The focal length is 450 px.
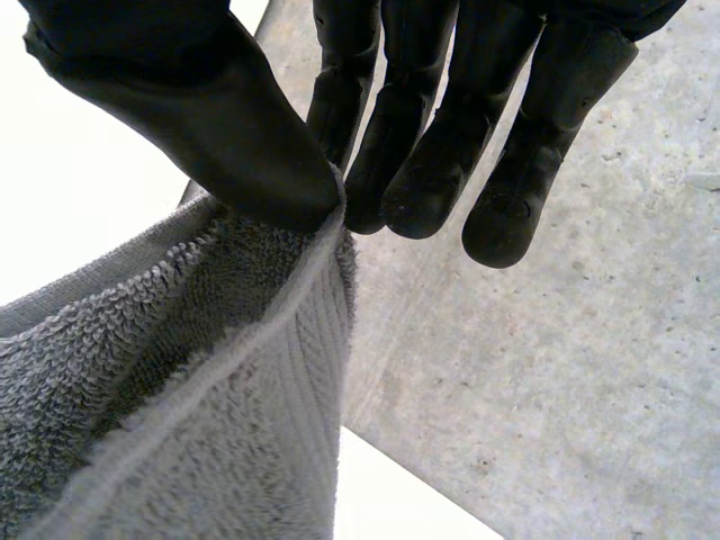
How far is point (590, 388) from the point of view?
615 millimetres

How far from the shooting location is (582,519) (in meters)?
0.599

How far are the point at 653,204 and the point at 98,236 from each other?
0.947m

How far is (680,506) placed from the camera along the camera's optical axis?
557 millimetres

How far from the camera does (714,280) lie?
0.572 meters

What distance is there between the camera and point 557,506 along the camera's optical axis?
2.010 feet

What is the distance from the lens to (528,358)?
0.653 metres

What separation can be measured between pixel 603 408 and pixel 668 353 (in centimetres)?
11.2

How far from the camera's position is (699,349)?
569mm

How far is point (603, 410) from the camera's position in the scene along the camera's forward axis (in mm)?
605

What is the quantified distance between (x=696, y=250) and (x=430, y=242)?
36.5 centimetres

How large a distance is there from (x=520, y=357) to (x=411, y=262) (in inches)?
8.90

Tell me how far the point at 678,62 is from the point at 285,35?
0.706m

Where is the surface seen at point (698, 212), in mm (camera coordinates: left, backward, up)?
(-459, -589, 73)

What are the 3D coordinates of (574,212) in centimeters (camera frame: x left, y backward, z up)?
(-32.3, -65.3, 8.0)

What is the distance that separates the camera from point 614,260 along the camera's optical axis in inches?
24.52

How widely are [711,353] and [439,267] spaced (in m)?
0.376

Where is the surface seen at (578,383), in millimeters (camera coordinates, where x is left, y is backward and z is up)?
(-315, -622, -165)
